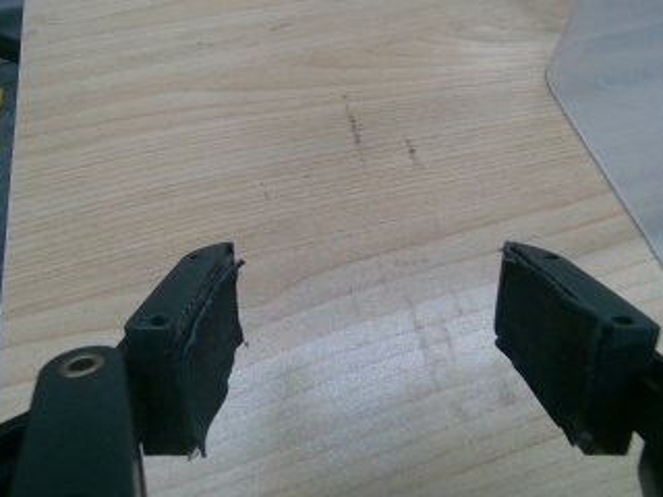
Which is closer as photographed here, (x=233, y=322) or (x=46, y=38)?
(x=233, y=322)

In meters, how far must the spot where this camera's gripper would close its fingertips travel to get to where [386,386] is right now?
0.054

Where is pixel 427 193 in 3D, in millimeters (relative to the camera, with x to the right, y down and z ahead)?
(39, -22, 182)

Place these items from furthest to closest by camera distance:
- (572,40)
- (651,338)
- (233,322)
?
1. (572,40)
2. (233,322)
3. (651,338)

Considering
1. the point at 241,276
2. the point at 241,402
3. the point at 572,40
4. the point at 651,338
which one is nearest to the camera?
the point at 651,338

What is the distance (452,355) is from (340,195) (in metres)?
0.075

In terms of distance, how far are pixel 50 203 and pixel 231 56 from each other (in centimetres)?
10.8

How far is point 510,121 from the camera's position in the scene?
0.197 m

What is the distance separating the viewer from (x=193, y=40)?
0.226 meters

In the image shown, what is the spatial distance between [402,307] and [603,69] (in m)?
0.150

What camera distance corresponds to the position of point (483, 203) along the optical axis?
0.179 m

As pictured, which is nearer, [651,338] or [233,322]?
[651,338]

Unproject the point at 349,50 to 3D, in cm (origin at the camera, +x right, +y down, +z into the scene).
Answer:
(0.8, -9.7, 21.9)

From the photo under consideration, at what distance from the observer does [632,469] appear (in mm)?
135

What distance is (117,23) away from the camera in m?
0.233

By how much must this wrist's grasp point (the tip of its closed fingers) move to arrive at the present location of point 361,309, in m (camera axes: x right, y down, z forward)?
(0.004, 0.015, 0.048)

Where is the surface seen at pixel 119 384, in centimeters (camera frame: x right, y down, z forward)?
(-2.9, 1.8, 6.0)

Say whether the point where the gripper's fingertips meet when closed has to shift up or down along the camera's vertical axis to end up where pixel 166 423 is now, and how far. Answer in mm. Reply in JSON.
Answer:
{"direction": "down", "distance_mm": 21}

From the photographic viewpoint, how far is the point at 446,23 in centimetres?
22.5

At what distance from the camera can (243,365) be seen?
154 millimetres

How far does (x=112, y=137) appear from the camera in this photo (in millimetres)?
199

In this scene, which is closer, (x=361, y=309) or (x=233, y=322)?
(x=233, y=322)

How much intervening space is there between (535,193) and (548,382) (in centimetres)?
11.3

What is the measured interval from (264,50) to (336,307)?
138 mm

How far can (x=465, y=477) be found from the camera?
137 mm

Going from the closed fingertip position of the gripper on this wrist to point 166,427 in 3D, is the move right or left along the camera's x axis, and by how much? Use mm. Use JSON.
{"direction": "left", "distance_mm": 33}

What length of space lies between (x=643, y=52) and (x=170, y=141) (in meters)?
0.221
